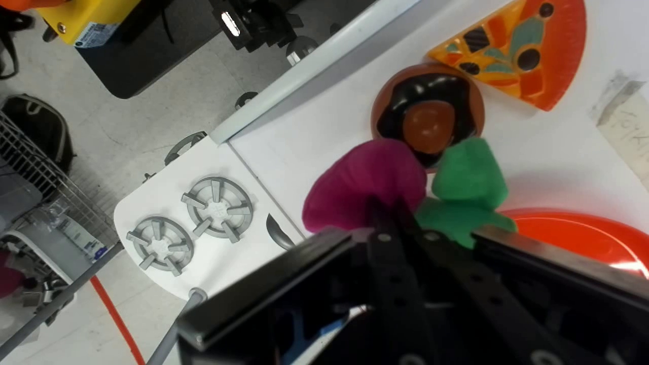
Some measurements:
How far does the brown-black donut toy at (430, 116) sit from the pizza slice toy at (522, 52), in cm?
About 5.2 cm, straight-line.
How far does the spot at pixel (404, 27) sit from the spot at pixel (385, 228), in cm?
About 12.2 cm, straight-line.
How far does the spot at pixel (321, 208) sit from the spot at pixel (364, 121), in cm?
About 7.3 cm, straight-line.
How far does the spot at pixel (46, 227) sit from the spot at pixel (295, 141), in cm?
About 130.6 cm, straight-line.
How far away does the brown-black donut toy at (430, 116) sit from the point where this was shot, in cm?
Estimated at 19.6 cm.
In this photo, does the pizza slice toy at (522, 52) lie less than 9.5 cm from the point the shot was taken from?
no
